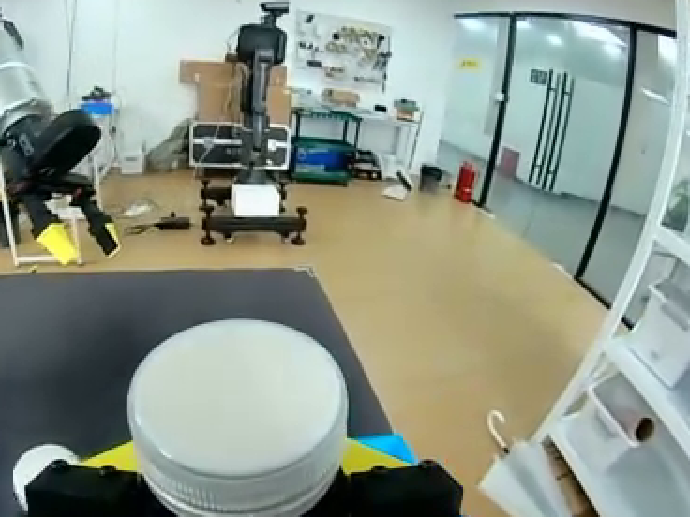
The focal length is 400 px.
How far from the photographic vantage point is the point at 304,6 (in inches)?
142.82

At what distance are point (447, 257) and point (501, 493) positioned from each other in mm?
1898

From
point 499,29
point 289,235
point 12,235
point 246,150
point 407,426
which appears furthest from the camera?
point 499,29

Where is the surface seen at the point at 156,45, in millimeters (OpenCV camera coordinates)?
(-1772, -2238, 3293)

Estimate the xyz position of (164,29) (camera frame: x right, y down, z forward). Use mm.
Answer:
(-1678, -2407, 3245)

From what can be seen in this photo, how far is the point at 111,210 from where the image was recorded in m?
2.647

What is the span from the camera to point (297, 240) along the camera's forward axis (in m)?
2.669

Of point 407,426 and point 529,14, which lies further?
point 529,14

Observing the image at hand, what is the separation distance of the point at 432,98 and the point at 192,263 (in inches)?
144.18

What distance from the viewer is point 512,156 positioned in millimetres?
3760

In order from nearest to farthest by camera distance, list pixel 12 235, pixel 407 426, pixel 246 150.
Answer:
pixel 407 426 < pixel 12 235 < pixel 246 150

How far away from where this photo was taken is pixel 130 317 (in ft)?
1.755

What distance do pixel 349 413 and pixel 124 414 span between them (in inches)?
10.74

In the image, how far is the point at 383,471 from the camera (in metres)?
0.085

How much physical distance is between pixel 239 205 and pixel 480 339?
1.677 m

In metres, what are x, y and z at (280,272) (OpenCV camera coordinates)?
(-0.121, 0.026, 0.738)

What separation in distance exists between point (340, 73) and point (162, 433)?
14.970ft

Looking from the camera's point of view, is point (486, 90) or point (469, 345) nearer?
point (469, 345)

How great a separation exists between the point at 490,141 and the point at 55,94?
15.223 ft

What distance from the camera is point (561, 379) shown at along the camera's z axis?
182.1 cm

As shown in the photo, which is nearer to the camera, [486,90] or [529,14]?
[529,14]

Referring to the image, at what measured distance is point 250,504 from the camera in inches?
2.25

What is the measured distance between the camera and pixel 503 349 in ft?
6.491
